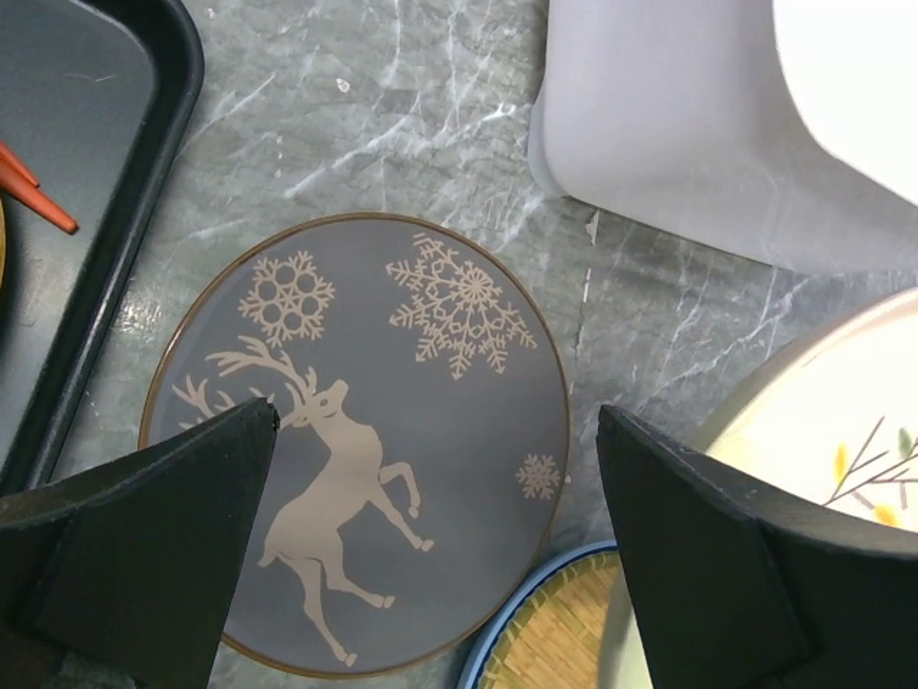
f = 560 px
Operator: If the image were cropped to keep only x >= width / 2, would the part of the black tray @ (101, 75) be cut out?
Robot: Yes
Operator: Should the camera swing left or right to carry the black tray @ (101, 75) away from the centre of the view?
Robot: Right
